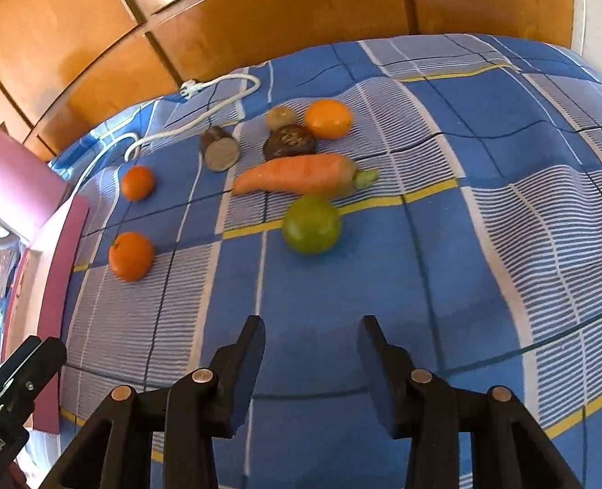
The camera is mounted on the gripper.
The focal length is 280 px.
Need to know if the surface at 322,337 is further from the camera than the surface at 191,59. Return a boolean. False
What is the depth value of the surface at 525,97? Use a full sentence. The camera is separated from the surface at 525,97 by 17.0 cm.
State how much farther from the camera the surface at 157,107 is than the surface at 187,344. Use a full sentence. The surface at 157,107 sits deeper in the scene than the surface at 187,344, by 20.8 cm.
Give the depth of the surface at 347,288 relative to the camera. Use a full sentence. The z-distance from the camera to the surface at 347,288 is 14.3 cm.
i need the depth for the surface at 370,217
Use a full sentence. The surface at 370,217 appears at a camera distance of 16.3 cm.
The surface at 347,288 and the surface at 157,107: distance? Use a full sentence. The Euclidean distance from the surface at 347,288 to the surface at 157,107 measures 41.0 cm.
